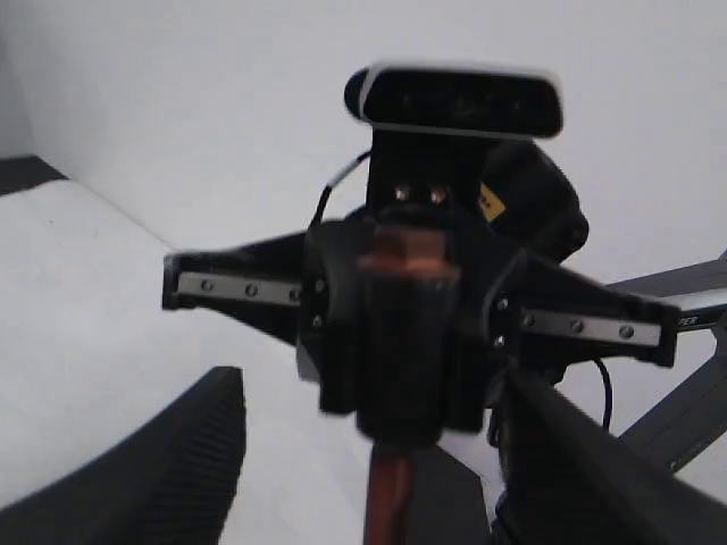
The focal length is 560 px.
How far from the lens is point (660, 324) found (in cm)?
17.9

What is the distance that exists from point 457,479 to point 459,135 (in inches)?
25.91

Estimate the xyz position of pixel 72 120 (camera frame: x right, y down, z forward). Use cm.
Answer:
(-38.0, -16.5, 73.6)

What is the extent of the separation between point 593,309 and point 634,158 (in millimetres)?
436

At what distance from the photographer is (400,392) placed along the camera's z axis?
0.117m

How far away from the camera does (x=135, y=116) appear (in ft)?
2.359

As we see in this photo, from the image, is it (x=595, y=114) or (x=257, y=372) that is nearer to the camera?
(x=595, y=114)

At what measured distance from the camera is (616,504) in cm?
7.1

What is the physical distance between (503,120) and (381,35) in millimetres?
475

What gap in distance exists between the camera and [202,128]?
709 millimetres

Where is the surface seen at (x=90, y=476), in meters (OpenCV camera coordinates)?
(-0.036, 0.030, 0.075)

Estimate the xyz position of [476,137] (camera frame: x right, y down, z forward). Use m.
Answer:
(0.041, -0.040, 0.204)

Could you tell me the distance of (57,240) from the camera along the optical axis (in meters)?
0.617

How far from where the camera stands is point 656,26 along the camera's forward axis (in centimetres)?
52.3

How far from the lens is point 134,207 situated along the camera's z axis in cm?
76.3

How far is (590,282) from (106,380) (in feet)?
1.465

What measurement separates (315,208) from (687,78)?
42.6 cm

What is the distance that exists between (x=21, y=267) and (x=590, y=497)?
590 mm

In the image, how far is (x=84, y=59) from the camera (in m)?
0.704

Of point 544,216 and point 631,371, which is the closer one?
point 544,216

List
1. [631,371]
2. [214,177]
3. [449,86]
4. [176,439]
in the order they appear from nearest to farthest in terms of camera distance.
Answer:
[176,439] < [449,86] < [631,371] < [214,177]

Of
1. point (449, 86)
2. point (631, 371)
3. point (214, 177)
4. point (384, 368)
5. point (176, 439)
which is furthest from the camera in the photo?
point (214, 177)

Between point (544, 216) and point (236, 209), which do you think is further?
point (236, 209)
